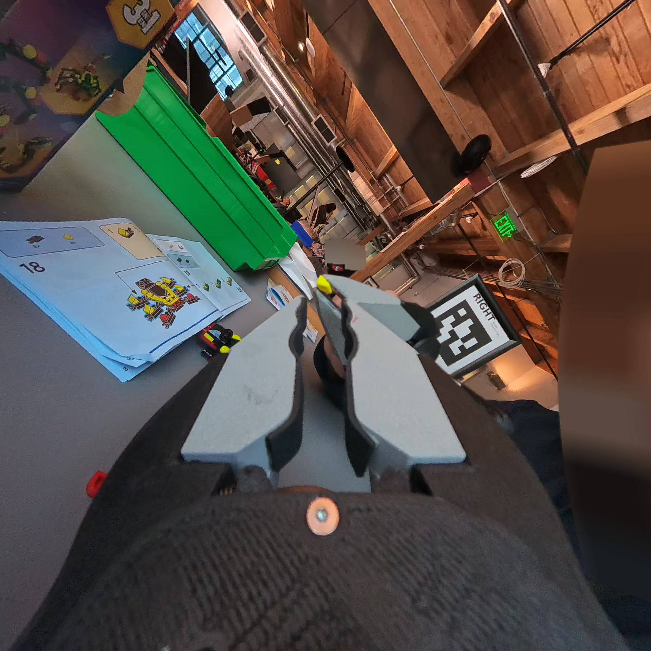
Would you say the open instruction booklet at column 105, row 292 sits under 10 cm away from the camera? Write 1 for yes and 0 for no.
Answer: 0
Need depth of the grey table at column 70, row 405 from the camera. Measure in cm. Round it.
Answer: roughly 12 cm
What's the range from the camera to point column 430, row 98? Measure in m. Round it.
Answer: roughly 3.36 m
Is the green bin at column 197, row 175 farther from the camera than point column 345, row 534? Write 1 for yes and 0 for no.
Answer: 1
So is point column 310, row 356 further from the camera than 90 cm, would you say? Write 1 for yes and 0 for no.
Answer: 0
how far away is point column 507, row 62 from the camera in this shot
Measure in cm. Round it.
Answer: roughly 278 cm
